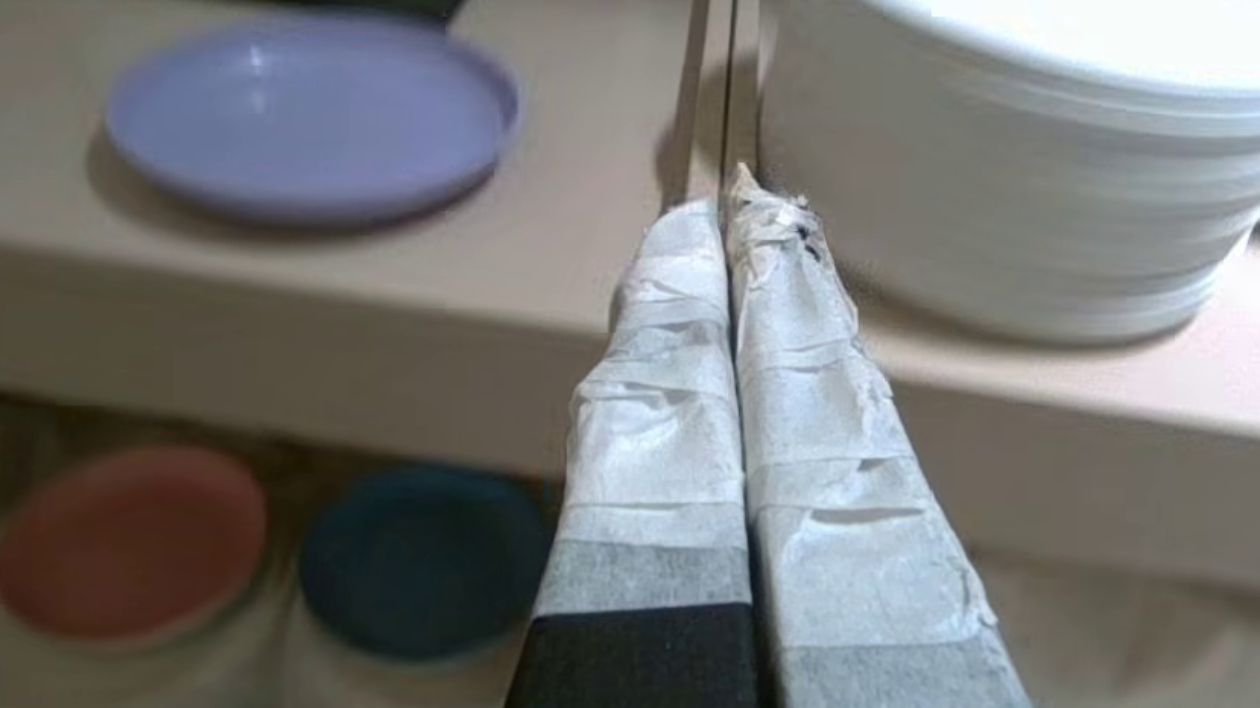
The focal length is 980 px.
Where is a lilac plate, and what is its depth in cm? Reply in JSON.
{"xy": [332, 117], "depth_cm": 50.1}
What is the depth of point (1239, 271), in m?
0.486
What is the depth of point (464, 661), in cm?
69.5
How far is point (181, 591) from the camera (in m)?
0.725
